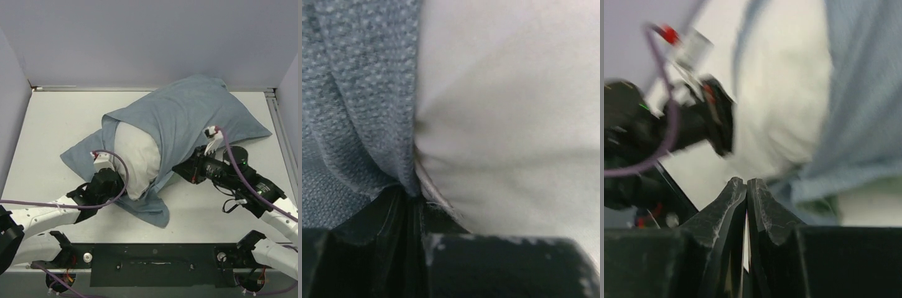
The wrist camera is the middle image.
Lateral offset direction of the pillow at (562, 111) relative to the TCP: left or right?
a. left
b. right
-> b
